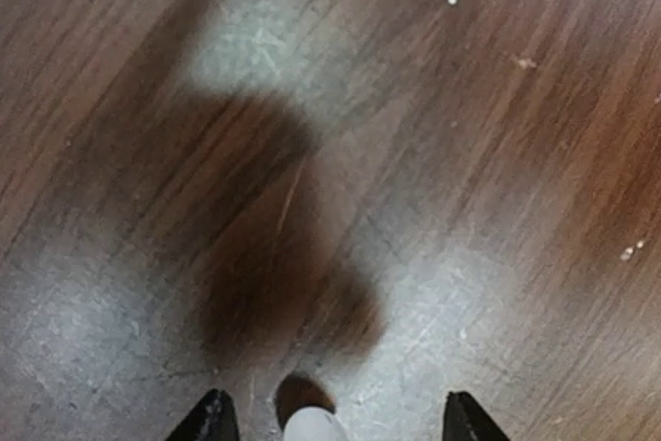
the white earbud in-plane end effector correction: 0.2 inches to the left and 0.6 inches down
